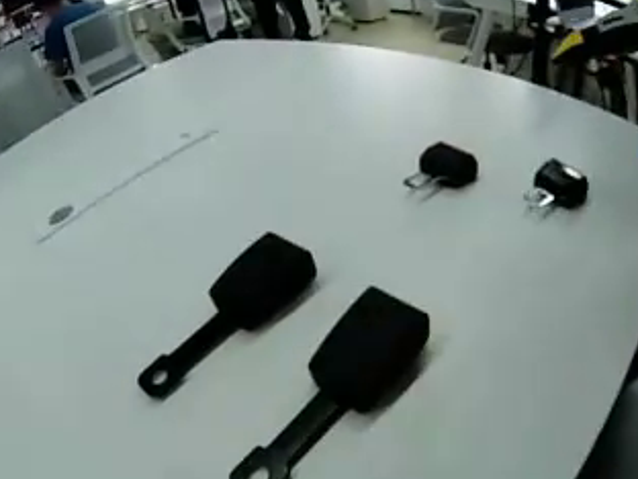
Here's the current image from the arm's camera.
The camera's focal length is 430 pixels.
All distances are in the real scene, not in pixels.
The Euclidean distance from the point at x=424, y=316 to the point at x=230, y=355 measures 133 mm.
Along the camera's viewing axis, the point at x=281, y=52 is 872 mm out.
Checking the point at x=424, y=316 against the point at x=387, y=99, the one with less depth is the point at x=424, y=316.
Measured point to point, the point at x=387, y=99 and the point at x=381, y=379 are 466 mm apart.
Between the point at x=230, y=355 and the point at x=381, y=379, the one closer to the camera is the point at x=381, y=379.
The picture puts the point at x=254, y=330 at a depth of 300 mm.
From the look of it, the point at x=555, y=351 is 265 mm from the camera.
